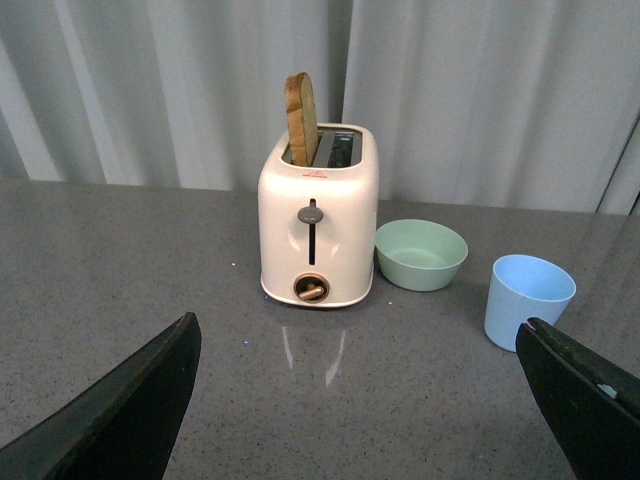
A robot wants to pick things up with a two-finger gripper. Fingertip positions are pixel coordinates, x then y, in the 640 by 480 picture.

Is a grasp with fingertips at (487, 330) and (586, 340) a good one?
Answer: No

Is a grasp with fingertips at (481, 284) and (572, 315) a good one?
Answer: Yes

